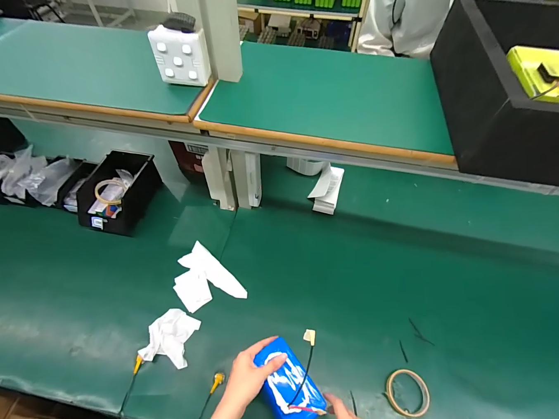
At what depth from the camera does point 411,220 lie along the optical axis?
1025mm

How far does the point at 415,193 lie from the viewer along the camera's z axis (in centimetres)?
101.1

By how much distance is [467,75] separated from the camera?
0.43m

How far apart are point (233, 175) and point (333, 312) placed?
47.7 centimetres

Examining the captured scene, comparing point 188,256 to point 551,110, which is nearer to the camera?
point 551,110

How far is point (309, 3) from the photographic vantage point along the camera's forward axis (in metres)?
2.35

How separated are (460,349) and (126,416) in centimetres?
79.6

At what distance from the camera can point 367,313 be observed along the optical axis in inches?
29.10

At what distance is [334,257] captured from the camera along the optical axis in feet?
2.66

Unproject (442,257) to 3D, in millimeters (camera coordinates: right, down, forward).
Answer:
(470, 138, 791)

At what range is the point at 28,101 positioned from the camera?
1.748 feet

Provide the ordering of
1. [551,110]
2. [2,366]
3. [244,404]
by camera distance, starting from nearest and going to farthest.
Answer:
1. [551,110]
2. [244,404]
3. [2,366]

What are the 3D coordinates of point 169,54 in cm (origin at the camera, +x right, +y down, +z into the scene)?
(-19.5, -27.3, 48.3)

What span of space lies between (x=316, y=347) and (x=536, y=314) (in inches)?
23.73

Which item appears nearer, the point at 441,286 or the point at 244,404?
the point at 244,404

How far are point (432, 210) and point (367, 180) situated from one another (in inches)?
10.63

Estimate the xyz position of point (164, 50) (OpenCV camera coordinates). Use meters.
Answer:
(-0.200, -0.278, 0.477)

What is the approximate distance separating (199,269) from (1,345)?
1.667ft

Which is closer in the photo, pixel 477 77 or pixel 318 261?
pixel 477 77

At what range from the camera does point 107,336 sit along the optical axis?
69.6 centimetres

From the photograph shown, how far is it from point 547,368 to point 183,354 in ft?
2.94

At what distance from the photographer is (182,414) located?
1.939 feet

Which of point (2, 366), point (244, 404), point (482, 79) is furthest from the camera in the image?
point (2, 366)
